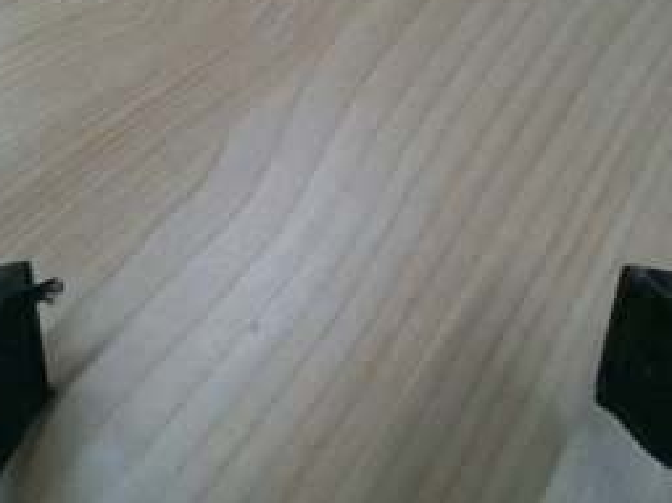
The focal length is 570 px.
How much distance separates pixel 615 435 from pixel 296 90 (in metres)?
0.09

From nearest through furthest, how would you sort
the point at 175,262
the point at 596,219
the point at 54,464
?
the point at 54,464
the point at 175,262
the point at 596,219

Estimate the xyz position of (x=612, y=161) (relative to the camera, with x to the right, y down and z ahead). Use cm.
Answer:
(6.0, -2.0, 13.6)

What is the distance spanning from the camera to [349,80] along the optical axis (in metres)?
0.14

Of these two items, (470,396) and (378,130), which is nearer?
(470,396)

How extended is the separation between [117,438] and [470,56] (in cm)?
11.8

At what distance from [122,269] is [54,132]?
0.118 feet

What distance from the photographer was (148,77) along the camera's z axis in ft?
0.41

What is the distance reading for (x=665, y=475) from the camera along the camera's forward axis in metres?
0.10

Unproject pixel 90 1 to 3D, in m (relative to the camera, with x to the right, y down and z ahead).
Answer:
(-0.059, -0.060, 0.132)

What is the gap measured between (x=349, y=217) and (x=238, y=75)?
0.04m

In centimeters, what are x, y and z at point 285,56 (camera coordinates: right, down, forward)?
(-1.2, -4.6, 13.5)

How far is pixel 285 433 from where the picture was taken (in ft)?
0.31

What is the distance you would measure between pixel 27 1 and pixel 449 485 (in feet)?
0.46

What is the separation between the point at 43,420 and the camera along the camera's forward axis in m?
0.09

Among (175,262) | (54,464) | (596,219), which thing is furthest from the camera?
(596,219)

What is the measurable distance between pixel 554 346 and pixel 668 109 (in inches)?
2.92

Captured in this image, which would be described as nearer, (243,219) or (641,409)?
(641,409)

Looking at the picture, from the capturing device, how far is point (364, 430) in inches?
3.79

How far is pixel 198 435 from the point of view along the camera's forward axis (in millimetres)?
90

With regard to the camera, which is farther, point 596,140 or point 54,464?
point 596,140

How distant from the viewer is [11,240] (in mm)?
100

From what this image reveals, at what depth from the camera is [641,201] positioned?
0.433ft
